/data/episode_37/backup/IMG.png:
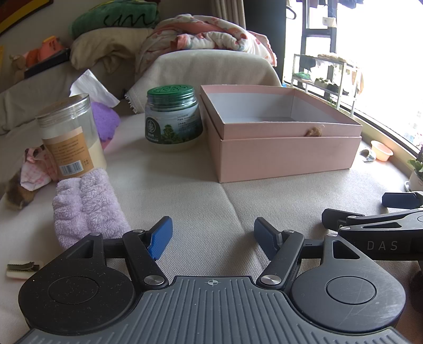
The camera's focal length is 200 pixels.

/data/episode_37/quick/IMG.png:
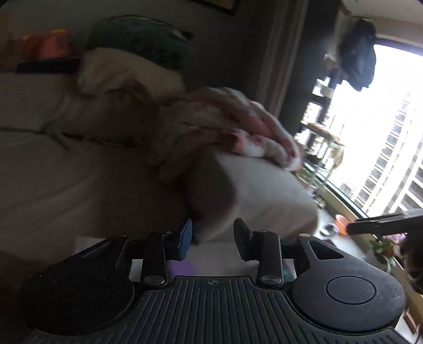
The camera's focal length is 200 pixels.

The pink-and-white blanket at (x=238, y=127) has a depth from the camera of 55.3 centimetres.
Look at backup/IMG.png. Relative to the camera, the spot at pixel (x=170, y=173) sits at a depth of 22.6 centimetres.
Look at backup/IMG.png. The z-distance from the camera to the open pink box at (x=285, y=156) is 20.4 centimetres.
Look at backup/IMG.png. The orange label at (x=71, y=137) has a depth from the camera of 16.9 centimetres.
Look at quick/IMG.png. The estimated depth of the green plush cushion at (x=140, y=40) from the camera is 60.8 centimetres.
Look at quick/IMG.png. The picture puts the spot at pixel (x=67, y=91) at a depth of 60.7 centimetres.
